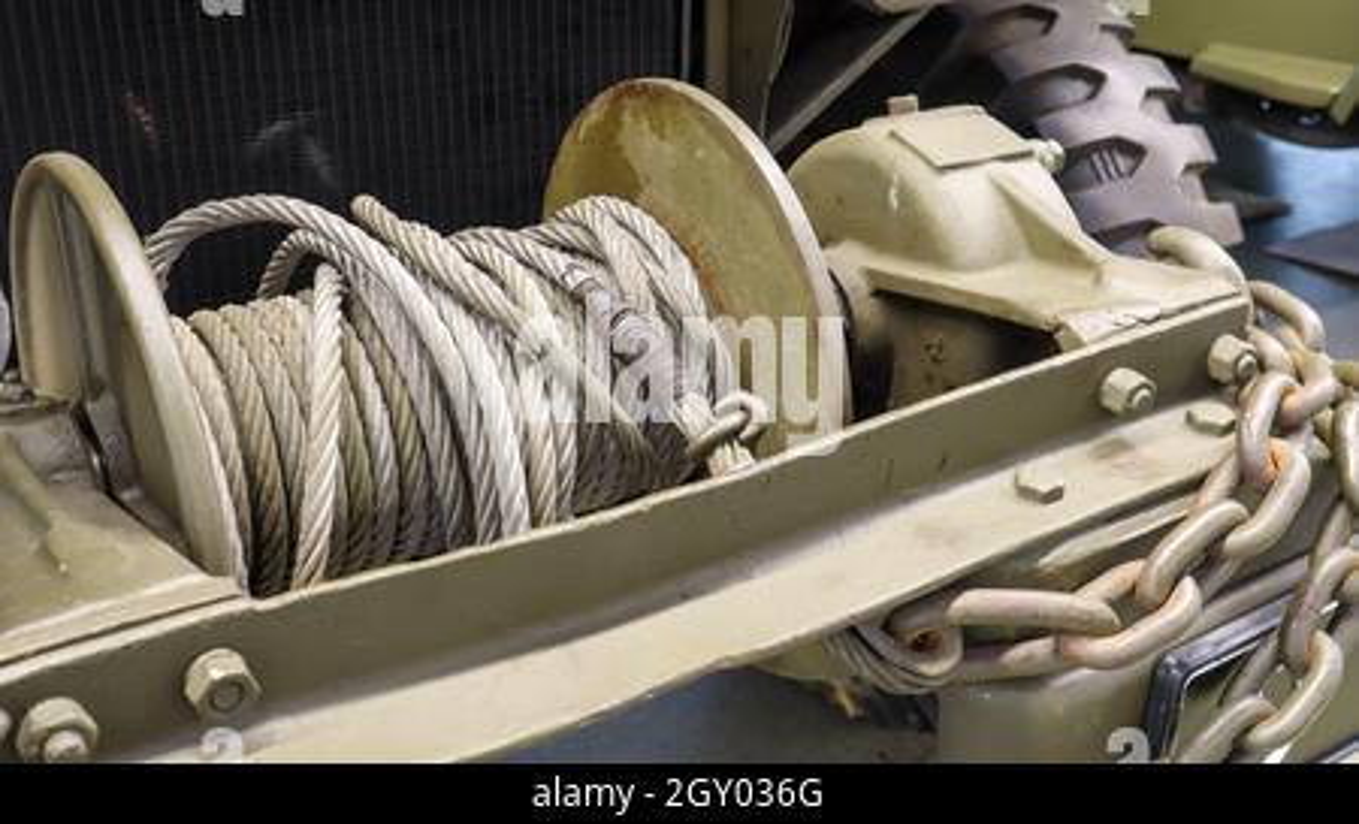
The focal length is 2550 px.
The range from the camera to the cable drum seen at 448,378 is 4.1 ft.
From the lens, pixel 466,336 is about 4.2 ft away.
The image puts pixel 403,584 at a depth of 3.7 ft.
Pixel 708,309 has a depth from the camera of 4.7 ft.
